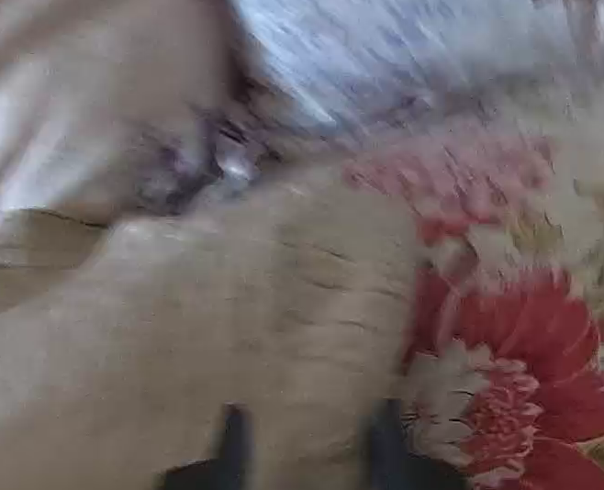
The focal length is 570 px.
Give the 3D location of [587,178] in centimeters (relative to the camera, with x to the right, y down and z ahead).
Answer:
(10.9, -2.7, 19.8)

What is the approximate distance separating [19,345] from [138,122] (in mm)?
126

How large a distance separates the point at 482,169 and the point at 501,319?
2.72 inches

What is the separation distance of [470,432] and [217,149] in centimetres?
18.6

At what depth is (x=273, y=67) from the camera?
0.28 meters

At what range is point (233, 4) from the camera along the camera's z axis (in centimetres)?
26.8

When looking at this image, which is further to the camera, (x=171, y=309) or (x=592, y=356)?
(x=171, y=309)

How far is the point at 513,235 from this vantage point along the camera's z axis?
0.19 metres

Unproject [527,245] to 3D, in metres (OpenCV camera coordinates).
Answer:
(0.078, 0.000, 0.187)

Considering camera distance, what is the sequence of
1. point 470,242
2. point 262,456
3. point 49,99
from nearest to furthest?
1. point 262,456
2. point 470,242
3. point 49,99

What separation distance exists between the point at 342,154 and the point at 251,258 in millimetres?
84

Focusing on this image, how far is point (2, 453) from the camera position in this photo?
0.540ft

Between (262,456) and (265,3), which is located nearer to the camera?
(262,456)

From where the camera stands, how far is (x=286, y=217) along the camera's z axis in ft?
0.64

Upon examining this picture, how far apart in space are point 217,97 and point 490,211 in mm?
153

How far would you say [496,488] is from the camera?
0.455 feet

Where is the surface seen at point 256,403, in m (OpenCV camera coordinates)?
(-0.012, 0.042, 0.147)

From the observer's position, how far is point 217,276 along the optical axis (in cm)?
18.7

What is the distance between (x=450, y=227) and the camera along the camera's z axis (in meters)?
0.20

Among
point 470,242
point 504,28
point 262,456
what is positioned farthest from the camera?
point 504,28

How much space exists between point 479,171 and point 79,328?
164 mm

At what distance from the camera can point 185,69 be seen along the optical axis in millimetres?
271

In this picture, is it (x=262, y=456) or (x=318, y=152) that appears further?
(x=318, y=152)
